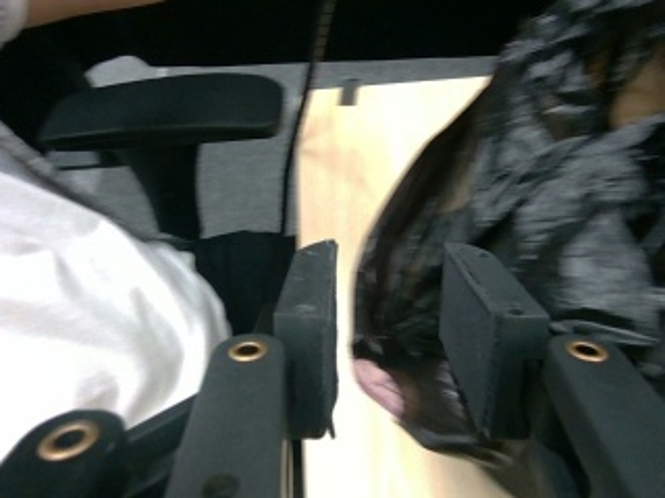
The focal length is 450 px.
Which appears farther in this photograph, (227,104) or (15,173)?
(227,104)

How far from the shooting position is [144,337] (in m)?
0.333

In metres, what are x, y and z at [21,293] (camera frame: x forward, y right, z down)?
(0.293, -0.197, 0.028)

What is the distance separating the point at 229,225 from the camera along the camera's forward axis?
1256mm

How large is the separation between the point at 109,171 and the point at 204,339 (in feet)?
4.008

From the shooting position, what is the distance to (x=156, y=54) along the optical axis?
1355mm

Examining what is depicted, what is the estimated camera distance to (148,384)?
1.048 feet

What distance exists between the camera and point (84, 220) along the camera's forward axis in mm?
354

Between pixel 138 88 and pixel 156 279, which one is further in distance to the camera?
pixel 138 88

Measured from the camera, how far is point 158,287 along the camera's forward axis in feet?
1.216

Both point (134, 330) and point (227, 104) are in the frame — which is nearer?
point (134, 330)

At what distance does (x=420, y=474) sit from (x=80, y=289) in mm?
283

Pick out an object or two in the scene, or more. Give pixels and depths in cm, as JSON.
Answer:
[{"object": "office chair armrest", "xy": [161, 111], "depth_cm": 47.9}]

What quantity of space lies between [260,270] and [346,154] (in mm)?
166

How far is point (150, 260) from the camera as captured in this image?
0.386 metres

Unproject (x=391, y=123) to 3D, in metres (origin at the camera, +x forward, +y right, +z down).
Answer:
(0.546, 0.072, -0.153)

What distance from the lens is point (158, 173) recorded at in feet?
1.816

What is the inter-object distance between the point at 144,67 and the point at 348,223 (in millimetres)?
1391
